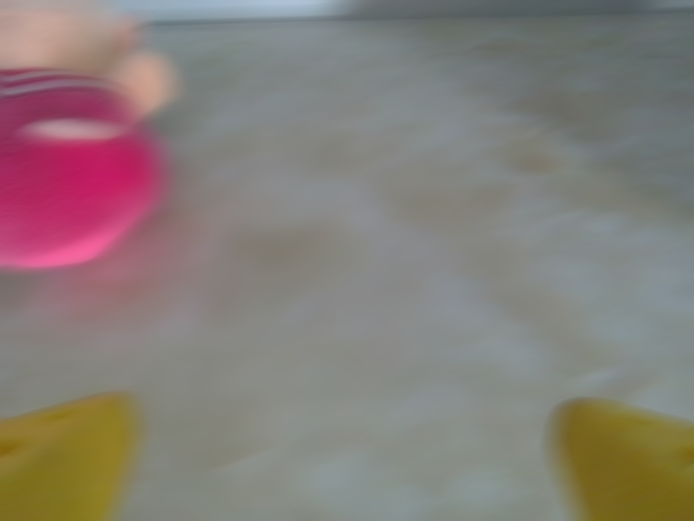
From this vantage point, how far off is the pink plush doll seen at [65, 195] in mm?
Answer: 165
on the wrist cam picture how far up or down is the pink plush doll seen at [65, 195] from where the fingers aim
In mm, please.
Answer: up 22
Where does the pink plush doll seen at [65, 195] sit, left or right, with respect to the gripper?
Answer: left
